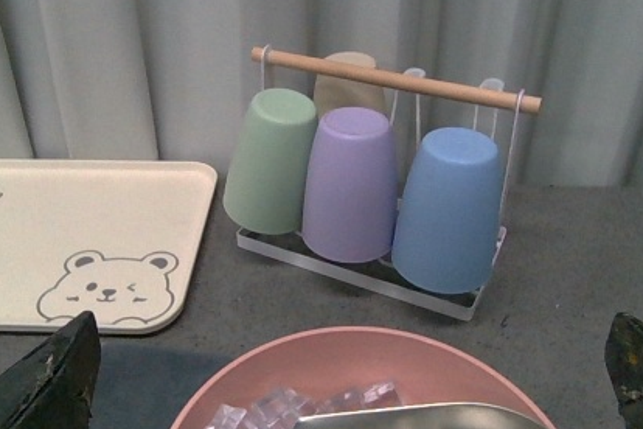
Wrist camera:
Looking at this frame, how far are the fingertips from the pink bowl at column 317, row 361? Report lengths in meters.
~0.274m
